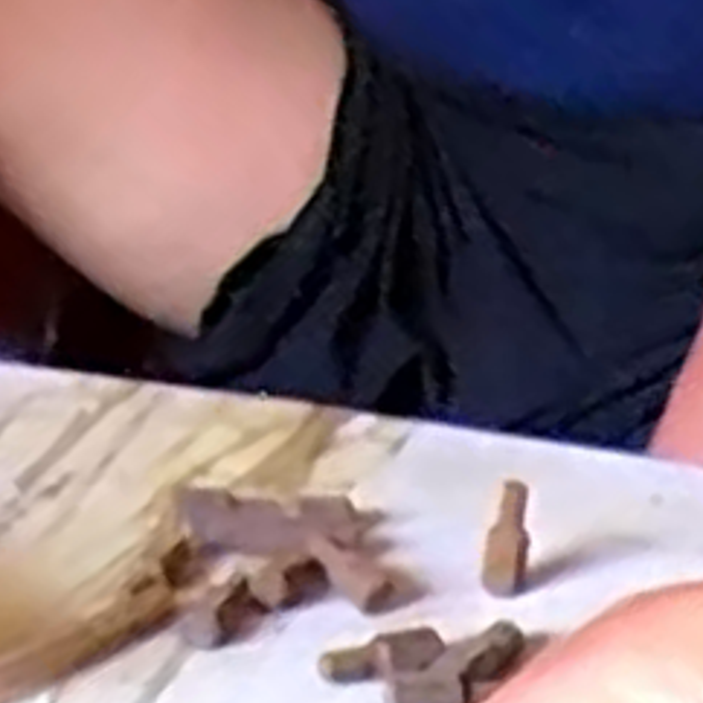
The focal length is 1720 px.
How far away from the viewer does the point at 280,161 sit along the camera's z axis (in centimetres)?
84.4

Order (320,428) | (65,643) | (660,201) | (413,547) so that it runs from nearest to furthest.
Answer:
1. (65,643)
2. (413,547)
3. (320,428)
4. (660,201)

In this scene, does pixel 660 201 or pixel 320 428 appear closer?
pixel 320 428

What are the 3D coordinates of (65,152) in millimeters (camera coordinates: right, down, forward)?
(-135, -94, 804)

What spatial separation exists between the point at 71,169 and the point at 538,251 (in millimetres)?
223

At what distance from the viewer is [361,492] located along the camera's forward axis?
502mm

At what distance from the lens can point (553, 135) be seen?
80.4 cm

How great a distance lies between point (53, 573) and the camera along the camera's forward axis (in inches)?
17.38

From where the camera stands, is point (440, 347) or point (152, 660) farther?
point (440, 347)

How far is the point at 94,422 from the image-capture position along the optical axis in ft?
1.763

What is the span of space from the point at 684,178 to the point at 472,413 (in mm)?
146

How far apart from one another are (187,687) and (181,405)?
17.3 centimetres

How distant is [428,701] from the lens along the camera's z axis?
15.04 inches

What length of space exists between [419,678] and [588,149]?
1.482 ft

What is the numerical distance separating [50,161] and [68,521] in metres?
0.362

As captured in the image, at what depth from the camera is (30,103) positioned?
79.1 cm

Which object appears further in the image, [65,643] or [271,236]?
[271,236]

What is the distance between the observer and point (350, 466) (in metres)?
0.525

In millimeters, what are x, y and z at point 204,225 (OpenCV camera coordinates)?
(-71, -61, 834)

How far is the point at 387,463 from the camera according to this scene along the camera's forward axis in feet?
1.735

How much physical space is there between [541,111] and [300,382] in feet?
0.564

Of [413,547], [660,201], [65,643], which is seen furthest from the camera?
[660,201]

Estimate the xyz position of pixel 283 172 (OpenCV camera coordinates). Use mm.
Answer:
(-34, -88, 845)
